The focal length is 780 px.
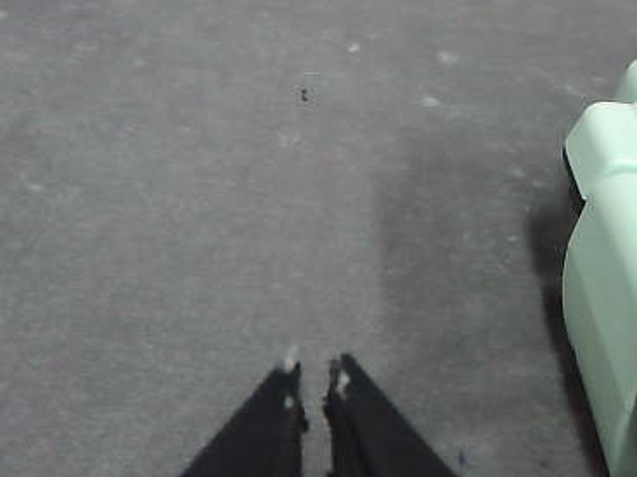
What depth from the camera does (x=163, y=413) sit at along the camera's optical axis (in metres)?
0.262

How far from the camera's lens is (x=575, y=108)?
474 millimetres

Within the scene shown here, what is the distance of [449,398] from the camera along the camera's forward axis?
27.9 centimetres

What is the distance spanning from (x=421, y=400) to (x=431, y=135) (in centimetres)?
19.3

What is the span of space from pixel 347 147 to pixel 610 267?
19.0 centimetres

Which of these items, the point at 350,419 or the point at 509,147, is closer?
the point at 350,419

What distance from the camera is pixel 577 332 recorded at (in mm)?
281

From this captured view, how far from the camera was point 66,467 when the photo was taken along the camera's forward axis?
24.3 centimetres

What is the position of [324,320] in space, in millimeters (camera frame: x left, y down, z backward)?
(-2, 32, -305)

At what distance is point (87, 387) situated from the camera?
267mm

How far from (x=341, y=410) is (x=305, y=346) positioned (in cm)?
19.1

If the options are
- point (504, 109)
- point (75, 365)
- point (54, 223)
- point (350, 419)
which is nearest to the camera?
point (350, 419)

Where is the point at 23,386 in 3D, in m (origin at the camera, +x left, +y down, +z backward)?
(0.098, 0.049, -0.265)

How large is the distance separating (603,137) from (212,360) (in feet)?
0.531

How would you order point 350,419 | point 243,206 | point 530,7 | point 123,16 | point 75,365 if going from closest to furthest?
point 350,419
point 75,365
point 243,206
point 123,16
point 530,7

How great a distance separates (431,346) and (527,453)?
53 millimetres

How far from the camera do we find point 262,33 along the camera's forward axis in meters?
0.525

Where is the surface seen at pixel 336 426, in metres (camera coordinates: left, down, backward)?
(-0.002, 0.026, -0.109)

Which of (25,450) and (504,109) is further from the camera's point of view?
(504,109)

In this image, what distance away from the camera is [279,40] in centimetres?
51.7

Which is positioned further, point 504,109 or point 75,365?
point 504,109

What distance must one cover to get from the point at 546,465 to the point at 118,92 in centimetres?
29.9

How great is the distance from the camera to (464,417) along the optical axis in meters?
0.273
